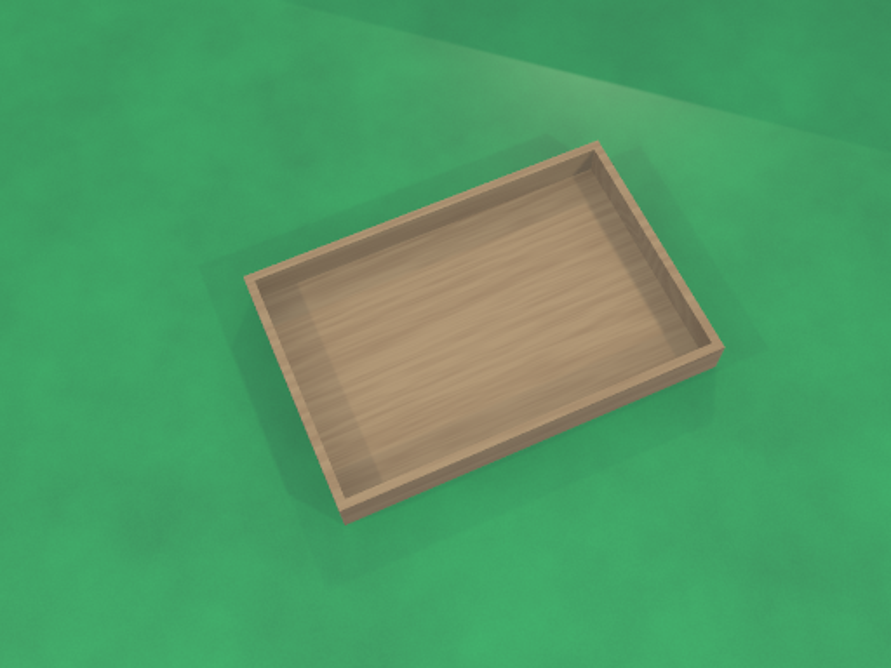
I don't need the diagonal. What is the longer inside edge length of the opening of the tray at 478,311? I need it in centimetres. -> about 14.6 cm
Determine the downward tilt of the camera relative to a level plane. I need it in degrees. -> about 64 deg
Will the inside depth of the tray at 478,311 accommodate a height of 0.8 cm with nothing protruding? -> yep
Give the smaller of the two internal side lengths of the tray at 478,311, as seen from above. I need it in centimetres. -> about 9.5 cm
